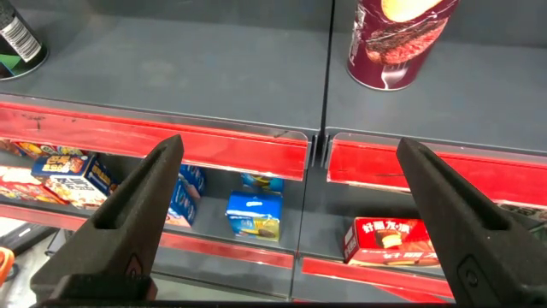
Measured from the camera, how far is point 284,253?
2.003 feet

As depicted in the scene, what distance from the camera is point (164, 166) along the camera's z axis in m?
0.101

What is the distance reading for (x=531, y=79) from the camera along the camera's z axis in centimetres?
26.2

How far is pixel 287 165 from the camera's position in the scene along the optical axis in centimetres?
25.5

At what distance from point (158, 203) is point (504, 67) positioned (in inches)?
13.31

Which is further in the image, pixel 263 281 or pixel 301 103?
pixel 263 281

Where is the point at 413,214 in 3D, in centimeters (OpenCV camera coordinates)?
(32.3, 13.7, 63.0)

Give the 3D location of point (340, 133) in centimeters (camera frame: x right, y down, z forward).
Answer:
(6.0, -1.8, 23.9)

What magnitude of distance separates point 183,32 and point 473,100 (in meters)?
0.310

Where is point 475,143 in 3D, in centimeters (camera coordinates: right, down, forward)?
(16.8, -0.9, 22.7)

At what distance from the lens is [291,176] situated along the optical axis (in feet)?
0.858

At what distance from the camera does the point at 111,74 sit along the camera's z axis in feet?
0.955

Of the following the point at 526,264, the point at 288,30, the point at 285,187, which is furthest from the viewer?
the point at 285,187

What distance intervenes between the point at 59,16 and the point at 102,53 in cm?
11.0

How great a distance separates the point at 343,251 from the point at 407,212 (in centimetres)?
17.9

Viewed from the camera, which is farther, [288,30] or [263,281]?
[263,281]

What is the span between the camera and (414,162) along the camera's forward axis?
0.110 m

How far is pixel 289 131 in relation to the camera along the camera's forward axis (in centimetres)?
24.3

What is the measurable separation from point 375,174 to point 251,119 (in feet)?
0.392

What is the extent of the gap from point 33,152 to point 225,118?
0.578 meters

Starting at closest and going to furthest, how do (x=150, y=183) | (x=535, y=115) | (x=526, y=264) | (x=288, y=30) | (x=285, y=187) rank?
1. (x=526, y=264)
2. (x=150, y=183)
3. (x=535, y=115)
4. (x=288, y=30)
5. (x=285, y=187)

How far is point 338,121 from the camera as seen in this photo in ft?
0.802

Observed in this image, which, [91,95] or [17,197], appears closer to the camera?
[91,95]
